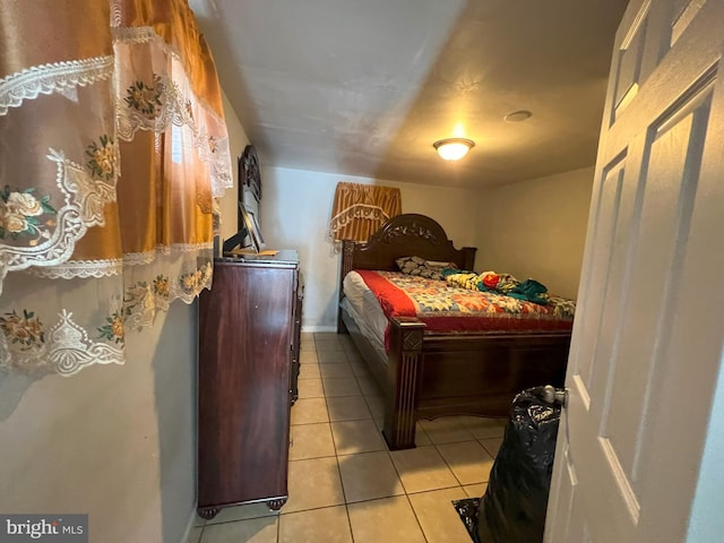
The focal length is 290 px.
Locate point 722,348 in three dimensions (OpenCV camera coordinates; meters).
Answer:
(0.38, 0.08, 0.31)

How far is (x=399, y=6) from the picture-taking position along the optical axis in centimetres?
104

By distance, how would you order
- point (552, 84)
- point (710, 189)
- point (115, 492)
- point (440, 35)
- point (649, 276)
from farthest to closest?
point (552, 84) → point (440, 35) → point (115, 492) → point (649, 276) → point (710, 189)

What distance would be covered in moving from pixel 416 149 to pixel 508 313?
1.59 m

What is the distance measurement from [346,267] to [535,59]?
290 centimetres

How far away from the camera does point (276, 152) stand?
9.86 ft

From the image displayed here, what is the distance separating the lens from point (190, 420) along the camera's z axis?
1.27 meters

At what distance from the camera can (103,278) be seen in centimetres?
48

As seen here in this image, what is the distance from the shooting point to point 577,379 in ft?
2.72

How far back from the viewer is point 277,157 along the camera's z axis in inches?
127

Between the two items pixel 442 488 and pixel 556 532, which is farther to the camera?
pixel 442 488

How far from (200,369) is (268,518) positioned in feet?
2.63

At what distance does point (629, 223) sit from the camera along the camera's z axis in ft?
1.99

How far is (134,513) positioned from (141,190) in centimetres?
91

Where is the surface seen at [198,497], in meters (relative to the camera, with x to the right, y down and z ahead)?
(-0.76, 1.05, 1.37)

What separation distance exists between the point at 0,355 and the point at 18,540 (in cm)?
36

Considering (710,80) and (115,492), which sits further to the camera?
(115,492)

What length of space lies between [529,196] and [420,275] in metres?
1.61

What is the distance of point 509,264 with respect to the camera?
3.85m

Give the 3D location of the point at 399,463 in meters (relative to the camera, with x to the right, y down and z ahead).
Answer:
(0.23, 1.17, 1.79)

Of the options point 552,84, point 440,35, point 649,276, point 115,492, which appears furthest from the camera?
point 552,84

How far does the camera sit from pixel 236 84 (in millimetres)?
1671

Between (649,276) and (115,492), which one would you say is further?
(115,492)
